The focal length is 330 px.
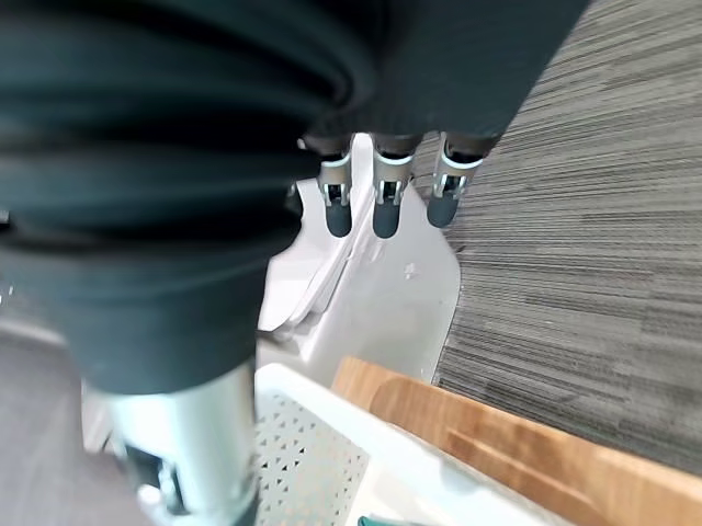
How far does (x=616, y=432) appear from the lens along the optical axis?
0.552 m

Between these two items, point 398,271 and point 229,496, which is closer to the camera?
point 229,496

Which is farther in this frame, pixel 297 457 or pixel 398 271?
pixel 398 271

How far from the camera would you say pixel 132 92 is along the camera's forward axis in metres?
0.043

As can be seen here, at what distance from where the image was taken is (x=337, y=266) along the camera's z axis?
546mm

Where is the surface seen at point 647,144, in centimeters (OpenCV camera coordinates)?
(61.6, -26.6, 65.7)

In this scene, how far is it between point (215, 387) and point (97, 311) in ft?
0.101

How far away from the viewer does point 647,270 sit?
0.599 meters

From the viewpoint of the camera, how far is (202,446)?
0.273ft

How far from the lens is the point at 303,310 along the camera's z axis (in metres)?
0.520

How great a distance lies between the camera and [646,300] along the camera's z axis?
58.6 centimetres

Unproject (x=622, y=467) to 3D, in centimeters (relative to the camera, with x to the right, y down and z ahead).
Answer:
(16.8, 11.5, 19.6)

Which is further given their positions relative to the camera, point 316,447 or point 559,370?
point 559,370

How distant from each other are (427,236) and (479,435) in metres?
0.522

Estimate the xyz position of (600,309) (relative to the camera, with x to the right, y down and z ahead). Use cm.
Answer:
(49.7, 6.5, 63.5)

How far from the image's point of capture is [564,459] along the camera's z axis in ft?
0.712

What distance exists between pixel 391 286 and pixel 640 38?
2.633ft

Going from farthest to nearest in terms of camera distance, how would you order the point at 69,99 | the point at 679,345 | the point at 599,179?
the point at 599,179 > the point at 679,345 > the point at 69,99

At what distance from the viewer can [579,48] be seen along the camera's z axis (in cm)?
82.1

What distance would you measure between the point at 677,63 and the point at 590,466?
89.4cm

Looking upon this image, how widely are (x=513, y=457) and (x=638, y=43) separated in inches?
38.50

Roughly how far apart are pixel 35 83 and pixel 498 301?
83.7 cm

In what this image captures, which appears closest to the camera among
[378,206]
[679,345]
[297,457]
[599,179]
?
[378,206]
